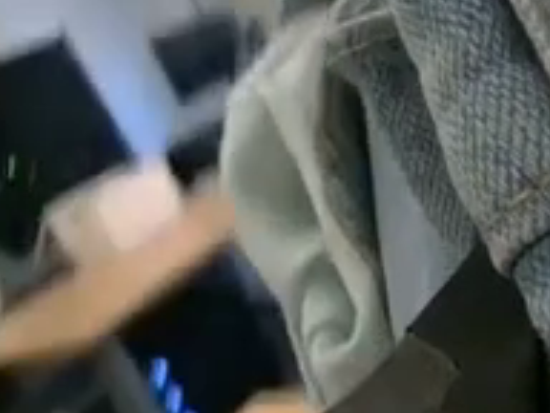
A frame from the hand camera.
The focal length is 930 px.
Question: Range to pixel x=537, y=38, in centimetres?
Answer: Estimated at 8.4 centimetres.

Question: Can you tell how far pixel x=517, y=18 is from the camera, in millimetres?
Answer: I'd say 87 millimetres.

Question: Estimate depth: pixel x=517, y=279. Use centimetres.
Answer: Somewhere near 8.2 centimetres.

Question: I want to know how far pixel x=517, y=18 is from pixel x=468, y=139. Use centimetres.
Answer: Straight line: 1.3 centimetres.

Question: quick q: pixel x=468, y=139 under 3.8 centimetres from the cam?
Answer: No

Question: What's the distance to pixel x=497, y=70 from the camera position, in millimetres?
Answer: About 86 millimetres from the camera.

